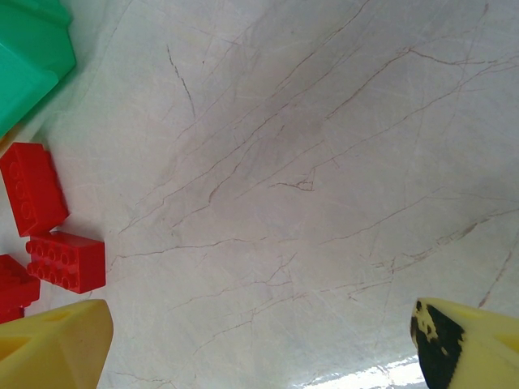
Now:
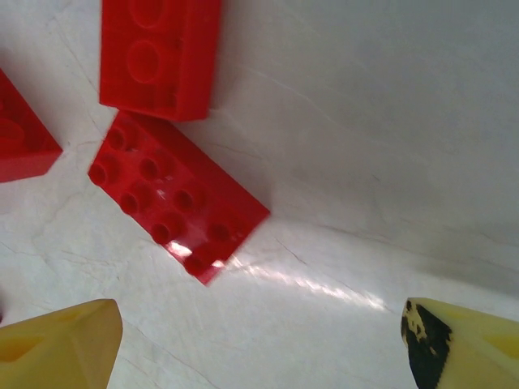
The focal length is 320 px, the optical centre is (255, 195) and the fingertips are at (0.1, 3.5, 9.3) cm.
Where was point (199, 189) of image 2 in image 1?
[69, 250]
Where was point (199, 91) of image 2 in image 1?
[51, 209]
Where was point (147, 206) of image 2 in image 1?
[58, 273]
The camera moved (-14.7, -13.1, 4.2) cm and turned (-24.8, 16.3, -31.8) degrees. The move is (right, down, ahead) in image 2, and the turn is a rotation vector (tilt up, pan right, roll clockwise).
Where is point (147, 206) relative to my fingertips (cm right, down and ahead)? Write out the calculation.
In image 1: (58, 273)
Lens distortion: small
Without the rotation = (58, 273) rotated by (24.8, -16.3, 31.8) degrees = (-92, -52)
Disparity in y = -52 − 206 = -258 px
Pixels from centre = -52 − 195 = -247 px
Depth = (focal length × move down − pixels from centre × move ahead) / disparity = (320 × (-13.1) − (-247) × 4.2) / (-258) = (-4192 − (-1037.4)) / (-258) = -3154.6 / (-258) = 12.2 cm
Right of the camera = (x − centre x) × depth / focal length = (147 − 255) × 12.2 / 320 = -4.1 cm
Down from the camera = (y − centre y) × depth / focal length = (206 − 195) × 12.2 / 320 = 0.4 cm
Offset = (right, down, depth) − fingertips = (-4.1, 0.4, 12.2) − (0.1, 3.5, 9.3) = (-4.2, -3.1, 2.9) cm
Between the fingers? no
